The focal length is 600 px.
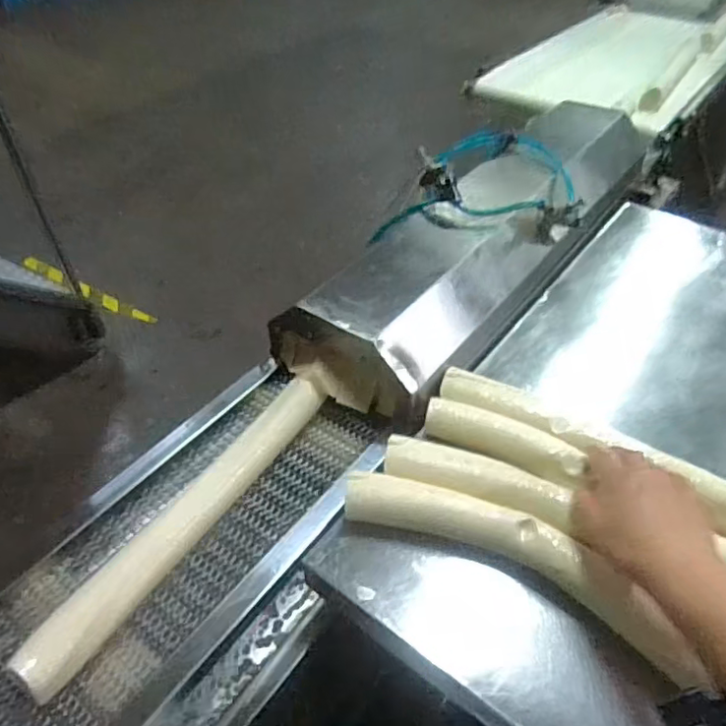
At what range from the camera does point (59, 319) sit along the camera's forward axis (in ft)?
6.93

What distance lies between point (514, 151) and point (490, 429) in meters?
0.52

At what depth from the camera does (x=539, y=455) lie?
591mm

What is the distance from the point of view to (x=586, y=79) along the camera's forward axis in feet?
4.30

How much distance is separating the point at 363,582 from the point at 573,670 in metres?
0.18

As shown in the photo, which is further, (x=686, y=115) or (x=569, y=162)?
(x=686, y=115)

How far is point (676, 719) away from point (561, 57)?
1409 millimetres

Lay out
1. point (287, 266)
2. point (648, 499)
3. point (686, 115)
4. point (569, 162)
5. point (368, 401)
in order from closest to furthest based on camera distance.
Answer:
1. point (648, 499)
2. point (368, 401)
3. point (569, 162)
4. point (686, 115)
5. point (287, 266)

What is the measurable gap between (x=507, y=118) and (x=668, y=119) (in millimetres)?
337

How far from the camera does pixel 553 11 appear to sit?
2312 millimetres

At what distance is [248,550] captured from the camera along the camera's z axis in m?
0.58

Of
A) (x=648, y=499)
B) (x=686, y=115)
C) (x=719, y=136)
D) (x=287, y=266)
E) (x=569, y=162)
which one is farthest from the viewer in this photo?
(x=287, y=266)

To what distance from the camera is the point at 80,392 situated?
221.1 centimetres

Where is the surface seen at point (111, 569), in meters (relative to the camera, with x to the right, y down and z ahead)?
(-0.222, 0.182, 0.529)

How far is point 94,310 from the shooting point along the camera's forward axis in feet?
7.21

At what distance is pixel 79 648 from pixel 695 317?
2.624 ft

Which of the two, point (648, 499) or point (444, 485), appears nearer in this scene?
point (648, 499)

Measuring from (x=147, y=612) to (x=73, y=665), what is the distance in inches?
2.67

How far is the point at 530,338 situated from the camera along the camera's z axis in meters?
0.77

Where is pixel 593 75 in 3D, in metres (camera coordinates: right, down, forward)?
(0.509, -0.634, 1.321)

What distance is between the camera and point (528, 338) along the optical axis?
0.77 metres

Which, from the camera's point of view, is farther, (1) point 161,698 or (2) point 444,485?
(2) point 444,485

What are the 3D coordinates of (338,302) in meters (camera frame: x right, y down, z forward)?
(-0.027, -0.068, 0.671)
